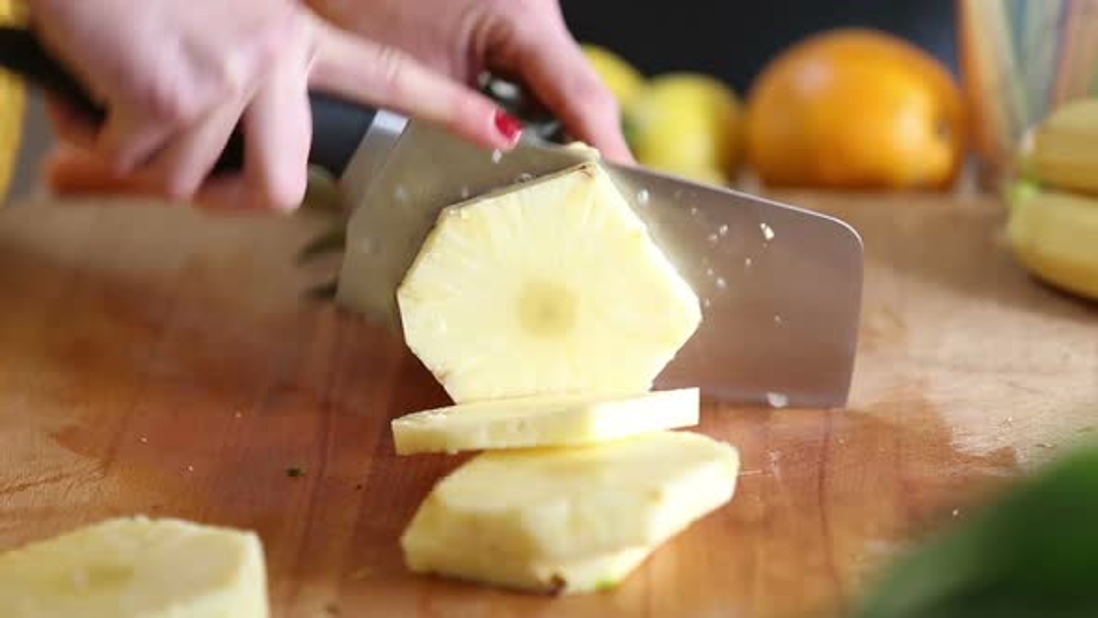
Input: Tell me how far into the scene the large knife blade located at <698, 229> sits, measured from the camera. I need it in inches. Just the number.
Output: 24.7
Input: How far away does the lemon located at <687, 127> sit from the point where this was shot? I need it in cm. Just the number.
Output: 91.3
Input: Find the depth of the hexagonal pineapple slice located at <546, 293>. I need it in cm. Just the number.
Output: 61.8
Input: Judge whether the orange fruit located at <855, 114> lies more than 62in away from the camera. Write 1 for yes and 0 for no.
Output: 0
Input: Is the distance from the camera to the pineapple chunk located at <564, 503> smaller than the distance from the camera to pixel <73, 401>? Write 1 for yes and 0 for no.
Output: 1
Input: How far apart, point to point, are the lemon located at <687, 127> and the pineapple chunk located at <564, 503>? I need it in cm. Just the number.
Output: 40.8
